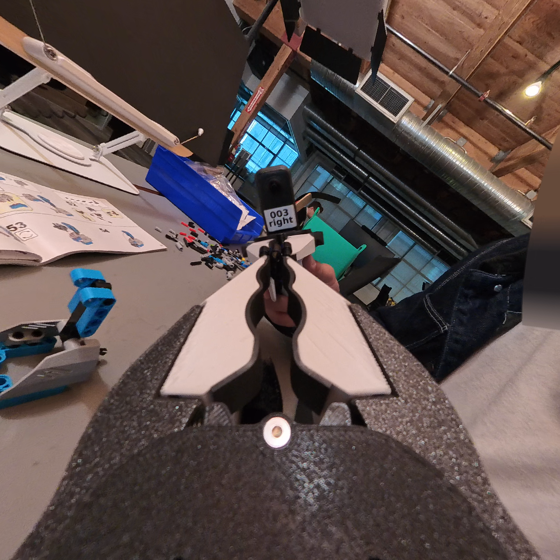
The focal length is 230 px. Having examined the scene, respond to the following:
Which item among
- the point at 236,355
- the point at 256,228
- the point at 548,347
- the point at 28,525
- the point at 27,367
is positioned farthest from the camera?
the point at 256,228

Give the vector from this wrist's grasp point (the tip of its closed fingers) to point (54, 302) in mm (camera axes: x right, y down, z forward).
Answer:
(-179, 33, 34)

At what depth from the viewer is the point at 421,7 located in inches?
101.93

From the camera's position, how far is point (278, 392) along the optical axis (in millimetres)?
255

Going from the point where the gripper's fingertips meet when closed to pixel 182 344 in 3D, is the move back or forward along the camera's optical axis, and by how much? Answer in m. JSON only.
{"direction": "back", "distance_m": 0.076}

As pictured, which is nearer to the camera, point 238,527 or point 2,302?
point 238,527

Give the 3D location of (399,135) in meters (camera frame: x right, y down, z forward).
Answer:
(1.634, -1.982, 3.223)

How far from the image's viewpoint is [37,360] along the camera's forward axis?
14.9 centimetres

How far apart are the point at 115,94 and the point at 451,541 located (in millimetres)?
515

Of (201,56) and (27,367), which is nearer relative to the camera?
(27,367)

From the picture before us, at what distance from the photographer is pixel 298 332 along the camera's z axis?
0.088 meters

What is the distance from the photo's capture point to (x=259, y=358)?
0.248ft

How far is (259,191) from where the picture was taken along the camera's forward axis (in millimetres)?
290

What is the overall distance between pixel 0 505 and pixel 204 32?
2.137 ft

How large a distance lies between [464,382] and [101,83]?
0.607 m

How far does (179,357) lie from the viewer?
7.3cm

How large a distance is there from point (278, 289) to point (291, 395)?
0.186 m

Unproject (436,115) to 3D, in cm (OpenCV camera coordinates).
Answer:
(216.3, -227.6, 324.8)

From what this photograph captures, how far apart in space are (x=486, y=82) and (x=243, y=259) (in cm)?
398.1

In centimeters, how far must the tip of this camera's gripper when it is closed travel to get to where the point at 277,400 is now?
16.4

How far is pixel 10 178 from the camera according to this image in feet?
0.813

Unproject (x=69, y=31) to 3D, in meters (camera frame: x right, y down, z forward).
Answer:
(-0.255, -0.301, 0.284)

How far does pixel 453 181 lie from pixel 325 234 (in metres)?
2.895

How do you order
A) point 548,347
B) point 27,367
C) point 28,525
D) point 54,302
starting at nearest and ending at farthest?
point 28,525 → point 27,367 → point 54,302 → point 548,347

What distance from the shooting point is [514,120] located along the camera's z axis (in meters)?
2.264

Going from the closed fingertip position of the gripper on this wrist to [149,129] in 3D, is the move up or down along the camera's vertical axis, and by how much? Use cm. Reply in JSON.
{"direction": "up", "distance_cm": 24.1}

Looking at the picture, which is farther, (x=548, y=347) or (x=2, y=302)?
(x=548, y=347)
